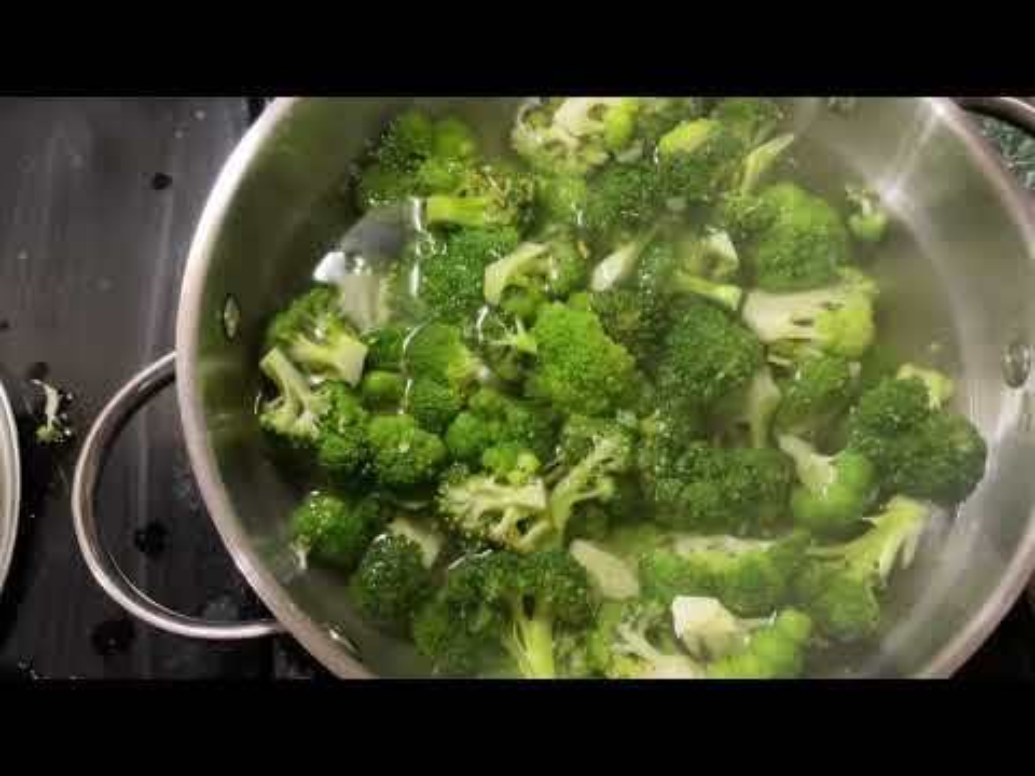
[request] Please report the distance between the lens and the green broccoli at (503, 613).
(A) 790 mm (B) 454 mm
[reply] (B) 454 mm
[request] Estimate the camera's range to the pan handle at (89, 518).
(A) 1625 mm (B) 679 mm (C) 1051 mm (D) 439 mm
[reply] (D) 439 mm
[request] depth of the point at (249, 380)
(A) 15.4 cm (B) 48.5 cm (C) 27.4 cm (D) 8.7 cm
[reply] (B) 48.5 cm
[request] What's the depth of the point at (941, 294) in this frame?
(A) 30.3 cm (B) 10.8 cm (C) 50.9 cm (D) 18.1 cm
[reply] (C) 50.9 cm
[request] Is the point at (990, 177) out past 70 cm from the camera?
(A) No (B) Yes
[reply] (A) No
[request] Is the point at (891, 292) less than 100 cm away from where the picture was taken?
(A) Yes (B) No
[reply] (A) Yes
